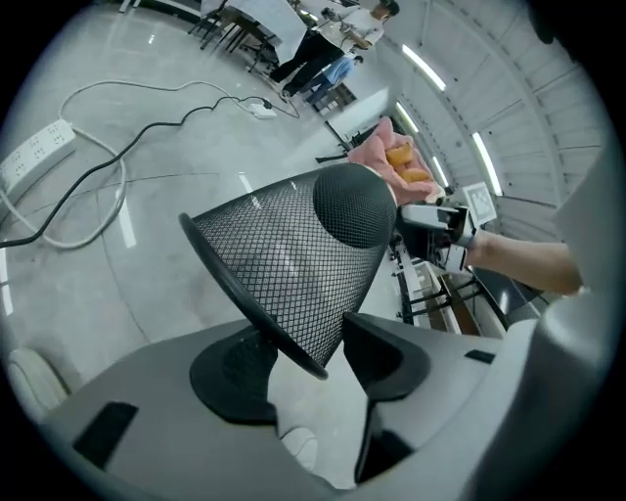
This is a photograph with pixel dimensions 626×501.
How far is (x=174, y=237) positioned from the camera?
0.199 metres

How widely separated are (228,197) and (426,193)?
1036 mm

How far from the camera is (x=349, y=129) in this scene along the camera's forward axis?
14.061 ft

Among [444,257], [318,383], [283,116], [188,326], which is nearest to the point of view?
[188,326]

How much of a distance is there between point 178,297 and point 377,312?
99.2cm

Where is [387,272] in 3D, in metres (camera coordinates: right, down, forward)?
(0.933, 0.321, 1.662)

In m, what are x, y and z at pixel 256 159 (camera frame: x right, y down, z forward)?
(-0.189, -0.301, 0.456)

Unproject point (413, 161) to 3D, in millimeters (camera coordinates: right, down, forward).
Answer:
(928, -765, 1076)

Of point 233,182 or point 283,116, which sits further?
point 283,116

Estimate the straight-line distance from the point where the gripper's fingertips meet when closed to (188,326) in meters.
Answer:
0.217

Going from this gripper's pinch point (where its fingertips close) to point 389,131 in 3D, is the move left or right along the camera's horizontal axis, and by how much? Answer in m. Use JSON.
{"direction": "right", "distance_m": 0.531}

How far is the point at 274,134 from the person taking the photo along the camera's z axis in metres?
0.644

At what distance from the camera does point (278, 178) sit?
0.520 meters

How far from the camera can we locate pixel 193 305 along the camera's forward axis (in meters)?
0.190

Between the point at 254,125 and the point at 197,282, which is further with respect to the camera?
the point at 254,125

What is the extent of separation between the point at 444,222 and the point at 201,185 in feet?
1.520

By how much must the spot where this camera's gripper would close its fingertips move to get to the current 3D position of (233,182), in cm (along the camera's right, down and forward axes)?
(-21.2, -22.1, 23.5)

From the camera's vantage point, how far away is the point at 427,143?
3.312 m

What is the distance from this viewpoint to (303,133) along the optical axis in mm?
1088

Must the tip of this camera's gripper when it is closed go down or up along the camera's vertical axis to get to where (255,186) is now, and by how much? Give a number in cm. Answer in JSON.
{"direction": "up", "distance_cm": 23.2}

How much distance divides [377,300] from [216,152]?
113.7cm

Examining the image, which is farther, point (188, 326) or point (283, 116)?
point (283, 116)

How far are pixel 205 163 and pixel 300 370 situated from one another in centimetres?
54.7

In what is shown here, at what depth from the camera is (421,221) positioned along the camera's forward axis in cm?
19.4

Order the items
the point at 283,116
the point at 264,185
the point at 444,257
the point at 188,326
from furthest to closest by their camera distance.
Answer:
1. the point at 283,116
2. the point at 264,185
3. the point at 444,257
4. the point at 188,326

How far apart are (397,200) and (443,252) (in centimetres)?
80.4

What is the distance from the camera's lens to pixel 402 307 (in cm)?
165.9
